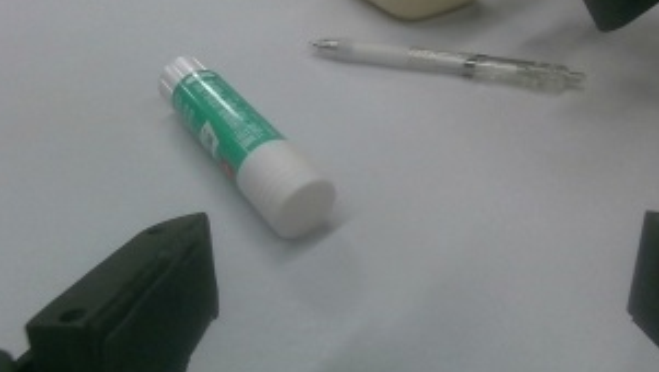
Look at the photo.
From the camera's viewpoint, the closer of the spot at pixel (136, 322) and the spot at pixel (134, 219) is the spot at pixel (136, 322).
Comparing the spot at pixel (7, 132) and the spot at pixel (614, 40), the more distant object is the spot at pixel (614, 40).
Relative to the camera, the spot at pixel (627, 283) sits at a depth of 0.160m.
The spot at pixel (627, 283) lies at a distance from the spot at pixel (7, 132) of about 0.257m.
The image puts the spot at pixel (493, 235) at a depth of 0.176m.
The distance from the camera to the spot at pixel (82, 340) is 0.059m.
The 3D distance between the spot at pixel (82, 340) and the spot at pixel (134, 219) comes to 0.130m.
